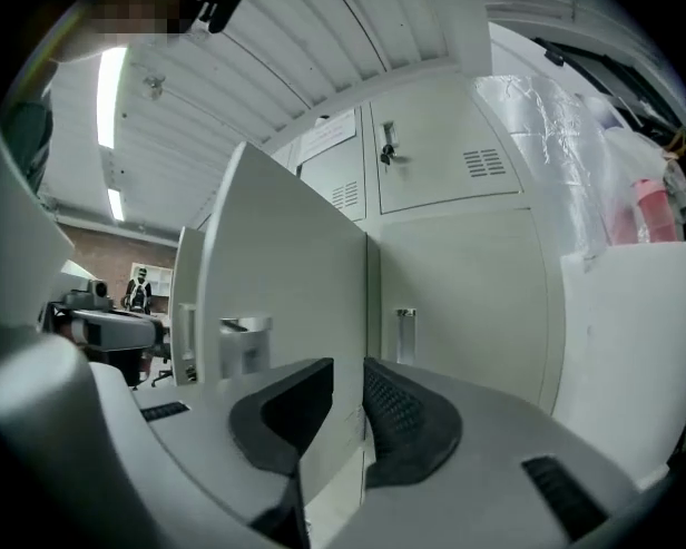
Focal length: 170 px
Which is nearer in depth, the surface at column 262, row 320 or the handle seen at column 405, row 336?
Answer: When the surface at column 262, row 320 and the handle seen at column 405, row 336 are compared by distance to the camera, the closer is the surface at column 262, row 320.
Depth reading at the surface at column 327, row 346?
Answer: The camera depth at the surface at column 327, row 346 is 7.6 in.
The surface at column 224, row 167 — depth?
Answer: The estimated depth of the surface at column 224, row 167 from the camera is 67.1 in.
